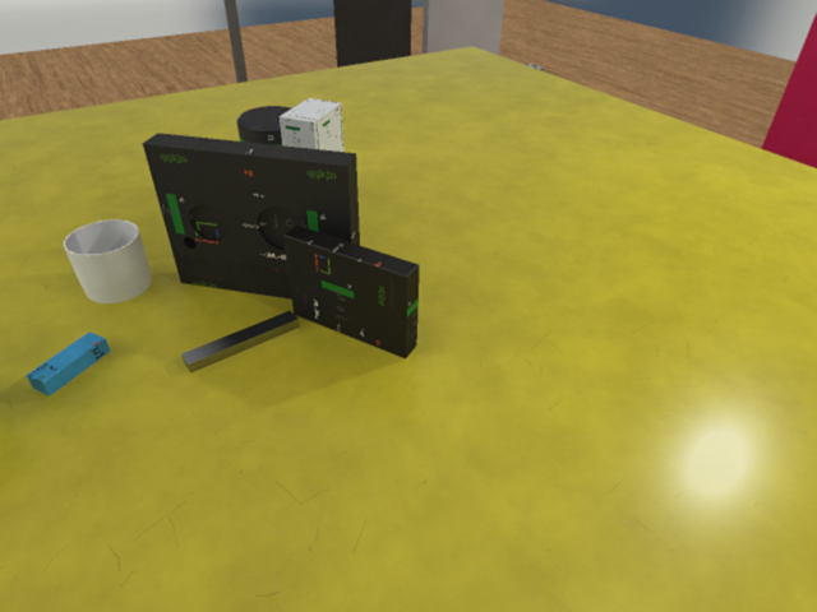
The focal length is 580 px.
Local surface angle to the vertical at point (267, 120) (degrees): 89
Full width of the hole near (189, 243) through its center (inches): 0.5
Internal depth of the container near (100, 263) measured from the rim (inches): 2.0
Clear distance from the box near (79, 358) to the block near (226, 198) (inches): 4.1
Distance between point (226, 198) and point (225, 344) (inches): 5.0
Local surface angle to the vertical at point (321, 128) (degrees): 0
